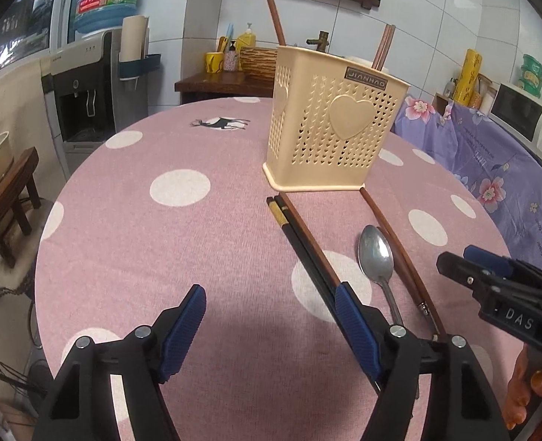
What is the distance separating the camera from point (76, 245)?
158mm

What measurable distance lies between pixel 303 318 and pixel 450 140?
1.036 metres

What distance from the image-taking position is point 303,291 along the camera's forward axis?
0.169 meters

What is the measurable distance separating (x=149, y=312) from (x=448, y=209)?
0.436 metres

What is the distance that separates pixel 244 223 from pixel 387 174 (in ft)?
0.887

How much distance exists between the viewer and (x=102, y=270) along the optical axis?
148mm

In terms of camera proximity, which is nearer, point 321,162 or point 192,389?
point 192,389

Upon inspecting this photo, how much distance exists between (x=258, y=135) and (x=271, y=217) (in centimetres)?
20.1

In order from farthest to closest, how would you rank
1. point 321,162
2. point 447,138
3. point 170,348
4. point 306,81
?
point 447,138 → point 321,162 → point 306,81 → point 170,348

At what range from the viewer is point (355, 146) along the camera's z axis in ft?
0.772

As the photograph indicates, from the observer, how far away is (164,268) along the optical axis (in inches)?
6.43

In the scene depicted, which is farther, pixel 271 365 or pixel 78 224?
pixel 78 224

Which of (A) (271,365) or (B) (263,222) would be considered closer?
(A) (271,365)

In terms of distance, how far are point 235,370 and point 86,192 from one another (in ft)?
0.843

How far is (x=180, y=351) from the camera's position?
71 millimetres

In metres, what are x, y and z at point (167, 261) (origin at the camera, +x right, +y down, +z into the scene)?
(-0.083, 0.033, 0.168)

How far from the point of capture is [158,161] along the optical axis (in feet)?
0.892

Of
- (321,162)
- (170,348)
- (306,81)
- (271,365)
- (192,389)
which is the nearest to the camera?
(170,348)

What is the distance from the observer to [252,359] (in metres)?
0.126

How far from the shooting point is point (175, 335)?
0.071 m

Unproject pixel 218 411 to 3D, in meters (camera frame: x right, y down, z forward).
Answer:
(-0.031, 0.113, 0.097)

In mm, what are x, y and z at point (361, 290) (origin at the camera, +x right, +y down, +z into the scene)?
(77, 59, 175)

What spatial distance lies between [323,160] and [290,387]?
0.713ft
